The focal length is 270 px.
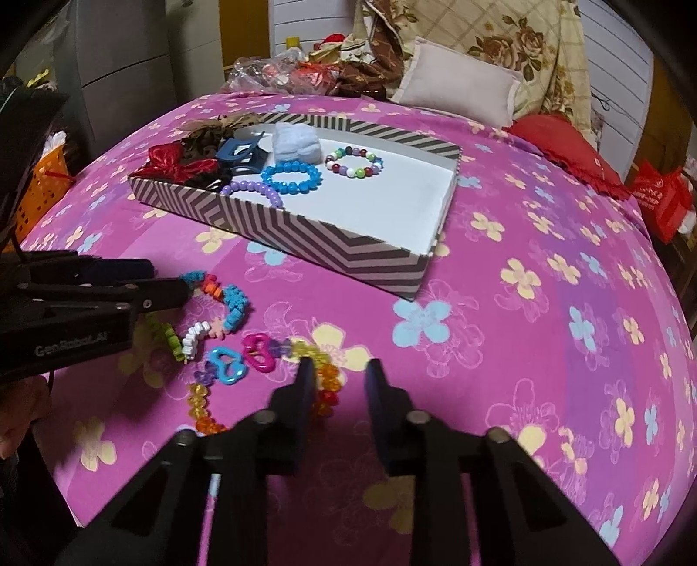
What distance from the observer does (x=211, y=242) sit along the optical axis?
0.19 meters

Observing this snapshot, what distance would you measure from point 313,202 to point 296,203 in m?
0.01

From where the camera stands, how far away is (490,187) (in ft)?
0.88

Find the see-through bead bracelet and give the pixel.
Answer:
(327,379)

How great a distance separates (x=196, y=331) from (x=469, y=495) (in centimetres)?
16.4

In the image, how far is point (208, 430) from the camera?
0.10m

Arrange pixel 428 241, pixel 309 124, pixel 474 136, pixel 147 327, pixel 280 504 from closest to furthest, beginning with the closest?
pixel 280 504 < pixel 147 327 < pixel 428 241 < pixel 309 124 < pixel 474 136

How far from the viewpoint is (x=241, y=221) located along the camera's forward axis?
176 mm

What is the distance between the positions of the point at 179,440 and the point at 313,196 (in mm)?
216

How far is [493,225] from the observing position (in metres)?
0.21

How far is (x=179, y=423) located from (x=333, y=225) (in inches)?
5.28

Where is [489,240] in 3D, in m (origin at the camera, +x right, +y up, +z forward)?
(0.133, 0.050, 0.200)

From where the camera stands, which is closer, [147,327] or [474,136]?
[147,327]

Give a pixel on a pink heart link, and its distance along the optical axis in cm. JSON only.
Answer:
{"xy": [258, 350], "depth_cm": 13.3}

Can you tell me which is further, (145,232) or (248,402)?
(145,232)

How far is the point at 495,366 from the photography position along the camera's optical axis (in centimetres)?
13.0

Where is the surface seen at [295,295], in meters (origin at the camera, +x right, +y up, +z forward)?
(-0.025, 0.002, 0.161)

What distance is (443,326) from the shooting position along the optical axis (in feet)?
0.48

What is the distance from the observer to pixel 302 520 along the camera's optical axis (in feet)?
0.28
